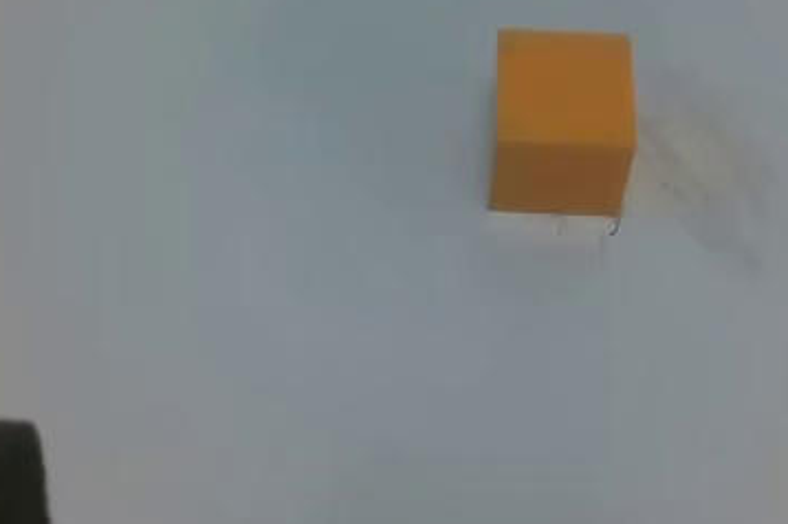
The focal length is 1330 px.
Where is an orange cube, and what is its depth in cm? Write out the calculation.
Position in the image: (566, 117)
Edge pixels: (560, 211), (569, 33)
Apparent size = sqrt((569 - 560)^2 + (211 - 33)^2) = 178 px
Real size: about 5.4 cm
Distance = focal length * real size / apparent size = 1330 * 5.4 / 178 = 40.3 cm
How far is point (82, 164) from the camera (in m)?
0.41
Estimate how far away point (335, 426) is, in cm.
36.8
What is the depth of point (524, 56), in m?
0.39
